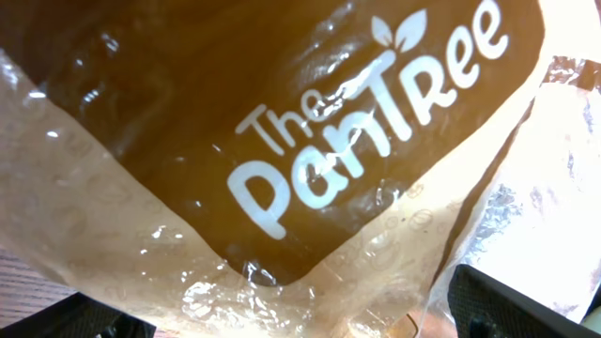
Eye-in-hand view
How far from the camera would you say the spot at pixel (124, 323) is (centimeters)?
8.1 centimeters.

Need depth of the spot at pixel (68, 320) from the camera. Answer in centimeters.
6.2 centimeters.

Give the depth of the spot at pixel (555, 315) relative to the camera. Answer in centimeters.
6.4 centimeters.

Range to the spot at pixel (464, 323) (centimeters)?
8.7 centimeters.

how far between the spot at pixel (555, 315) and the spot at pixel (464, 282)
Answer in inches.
1.0 inches.

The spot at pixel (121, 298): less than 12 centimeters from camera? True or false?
True.

